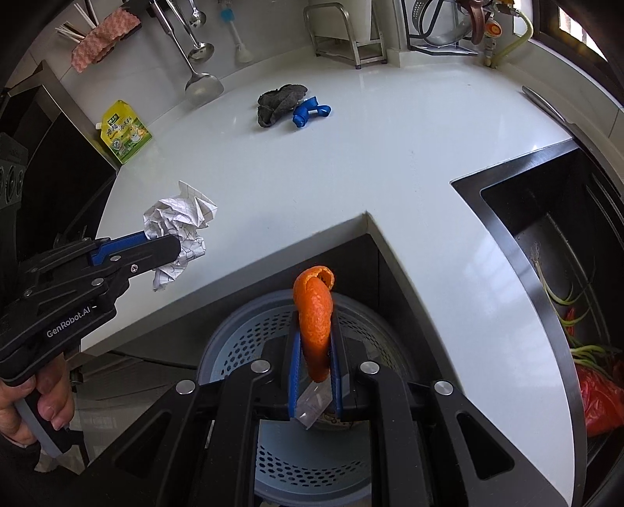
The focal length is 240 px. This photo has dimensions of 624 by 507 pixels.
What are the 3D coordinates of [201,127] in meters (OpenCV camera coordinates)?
(-0.240, -0.295, 0.408)

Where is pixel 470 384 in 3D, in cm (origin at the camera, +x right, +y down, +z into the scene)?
(11.3, 8.5, 12.9)

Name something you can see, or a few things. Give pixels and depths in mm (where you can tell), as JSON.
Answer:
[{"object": "orange peel", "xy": [314, 308], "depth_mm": 103}, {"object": "dark rag", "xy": [278, 103], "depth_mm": 301}, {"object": "sink", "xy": [546, 241]}, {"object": "perforated bin", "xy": [241, 343], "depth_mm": 310}]

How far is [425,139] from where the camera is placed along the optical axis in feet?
0.777

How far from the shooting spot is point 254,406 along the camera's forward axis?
0.211 ft

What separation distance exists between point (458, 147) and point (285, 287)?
0.897 ft

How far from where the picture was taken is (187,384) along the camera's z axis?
0.212 ft

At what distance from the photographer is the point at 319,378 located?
108 mm

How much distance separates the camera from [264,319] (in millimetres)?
300

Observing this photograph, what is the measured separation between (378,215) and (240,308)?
0.620 ft

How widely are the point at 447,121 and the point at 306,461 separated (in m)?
0.526

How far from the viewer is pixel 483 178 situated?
197 millimetres

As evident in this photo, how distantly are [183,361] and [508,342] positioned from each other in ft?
1.896

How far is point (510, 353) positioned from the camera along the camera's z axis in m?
0.127

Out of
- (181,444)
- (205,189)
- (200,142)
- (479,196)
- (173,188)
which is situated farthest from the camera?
(200,142)

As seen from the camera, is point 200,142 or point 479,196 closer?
point 479,196

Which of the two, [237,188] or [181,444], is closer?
[181,444]

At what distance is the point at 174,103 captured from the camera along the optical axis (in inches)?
18.43
